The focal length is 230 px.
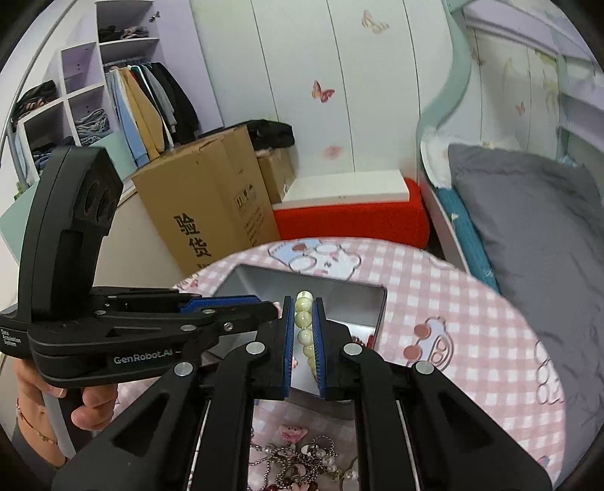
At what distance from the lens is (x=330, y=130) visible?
3.838ft

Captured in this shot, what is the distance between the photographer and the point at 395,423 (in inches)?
1.69

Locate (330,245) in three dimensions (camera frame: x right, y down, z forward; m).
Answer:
(0.039, -0.001, 0.312)

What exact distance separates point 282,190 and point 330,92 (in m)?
0.596

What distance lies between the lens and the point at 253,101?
44.19 inches

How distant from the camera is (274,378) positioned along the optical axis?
6.7cm

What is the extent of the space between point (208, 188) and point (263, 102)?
0.743 m

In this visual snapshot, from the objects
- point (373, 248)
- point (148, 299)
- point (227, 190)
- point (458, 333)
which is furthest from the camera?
point (227, 190)

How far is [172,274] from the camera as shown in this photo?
40.67 inches

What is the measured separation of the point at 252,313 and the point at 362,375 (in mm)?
83

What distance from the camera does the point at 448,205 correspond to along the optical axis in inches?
31.44

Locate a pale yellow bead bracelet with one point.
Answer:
[303, 313]

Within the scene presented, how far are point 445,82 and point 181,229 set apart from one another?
1.470 m

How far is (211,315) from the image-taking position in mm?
109

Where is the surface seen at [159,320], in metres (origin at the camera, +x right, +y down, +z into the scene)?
(-0.063, 0.033, 0.086)

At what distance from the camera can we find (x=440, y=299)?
211 millimetres

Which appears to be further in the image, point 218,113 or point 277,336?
point 218,113

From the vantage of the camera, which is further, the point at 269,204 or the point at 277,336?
the point at 269,204
